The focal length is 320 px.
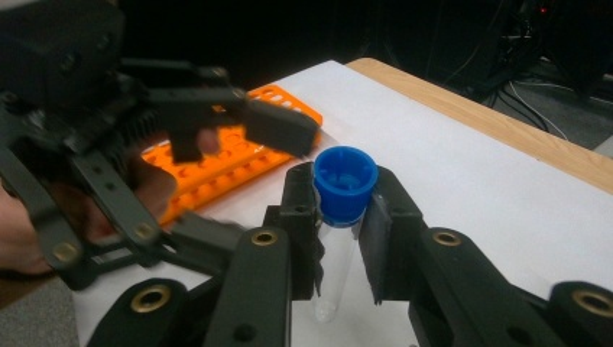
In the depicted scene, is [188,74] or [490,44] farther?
[490,44]

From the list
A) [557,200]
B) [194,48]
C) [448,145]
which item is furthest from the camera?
[194,48]

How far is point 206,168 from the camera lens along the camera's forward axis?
337mm

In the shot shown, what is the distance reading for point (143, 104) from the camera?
0.151 m

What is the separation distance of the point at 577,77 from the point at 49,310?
230.5 centimetres

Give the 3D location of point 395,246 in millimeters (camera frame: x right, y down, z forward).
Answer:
(21, 17, 74)

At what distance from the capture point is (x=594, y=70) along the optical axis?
4.247 feet

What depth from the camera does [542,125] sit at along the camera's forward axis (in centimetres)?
142.8

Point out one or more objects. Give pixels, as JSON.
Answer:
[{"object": "clear test tube", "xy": [333, 266]}]

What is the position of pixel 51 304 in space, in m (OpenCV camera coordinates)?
(-0.872, 0.450, 1.068)

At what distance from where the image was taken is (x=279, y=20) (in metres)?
1.196

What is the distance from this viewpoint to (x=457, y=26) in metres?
1.366

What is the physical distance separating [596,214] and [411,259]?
1.195 feet

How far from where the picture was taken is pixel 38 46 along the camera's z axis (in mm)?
113

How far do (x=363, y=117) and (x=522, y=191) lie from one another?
0.224 m

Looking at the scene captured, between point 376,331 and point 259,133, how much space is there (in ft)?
0.614

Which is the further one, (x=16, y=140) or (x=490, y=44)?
(x=490, y=44)

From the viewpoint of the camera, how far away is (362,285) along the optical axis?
0.918ft
